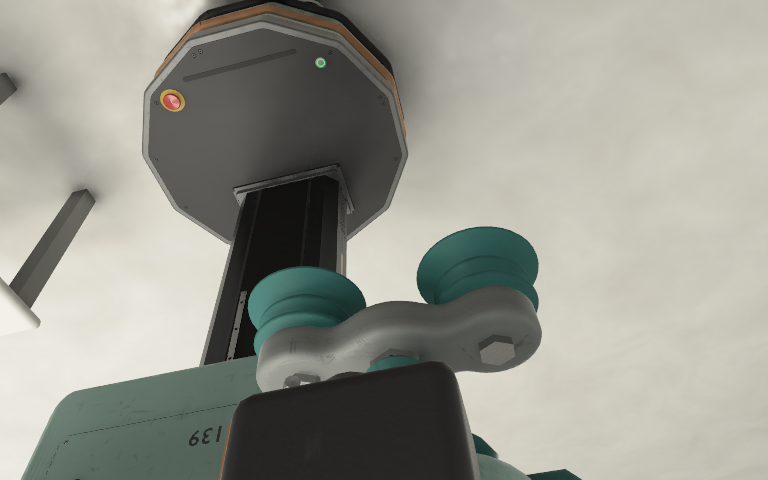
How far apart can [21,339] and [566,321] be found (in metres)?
1.865

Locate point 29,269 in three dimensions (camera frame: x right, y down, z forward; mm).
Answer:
(-809, 67, 1277)

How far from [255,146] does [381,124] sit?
10.66 inches

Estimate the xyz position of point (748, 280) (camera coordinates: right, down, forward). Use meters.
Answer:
(1.221, 0.136, 1.874)

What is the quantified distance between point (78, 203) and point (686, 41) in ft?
5.203

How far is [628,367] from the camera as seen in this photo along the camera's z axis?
7.033 feet

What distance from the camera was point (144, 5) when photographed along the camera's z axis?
1236mm

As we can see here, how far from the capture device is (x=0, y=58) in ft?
4.247

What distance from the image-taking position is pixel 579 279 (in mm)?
1834

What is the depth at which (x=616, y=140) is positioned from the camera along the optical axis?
1510mm

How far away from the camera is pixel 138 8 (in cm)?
124.0

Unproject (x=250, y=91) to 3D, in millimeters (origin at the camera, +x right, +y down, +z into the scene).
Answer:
(-264, -294, 1106)

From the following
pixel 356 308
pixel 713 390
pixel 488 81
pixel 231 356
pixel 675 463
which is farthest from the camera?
pixel 675 463

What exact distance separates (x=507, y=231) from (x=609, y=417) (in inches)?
98.82

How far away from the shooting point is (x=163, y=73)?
1.076m

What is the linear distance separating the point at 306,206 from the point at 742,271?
60.13 inches

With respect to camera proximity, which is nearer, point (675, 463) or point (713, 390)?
point (713, 390)

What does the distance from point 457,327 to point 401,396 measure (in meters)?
0.058

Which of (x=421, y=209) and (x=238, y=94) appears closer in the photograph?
(x=238, y=94)

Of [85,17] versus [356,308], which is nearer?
[356,308]

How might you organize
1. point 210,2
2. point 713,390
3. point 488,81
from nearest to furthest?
point 210,2, point 488,81, point 713,390

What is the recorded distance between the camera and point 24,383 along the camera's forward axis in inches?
80.08

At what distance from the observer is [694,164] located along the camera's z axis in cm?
157.0
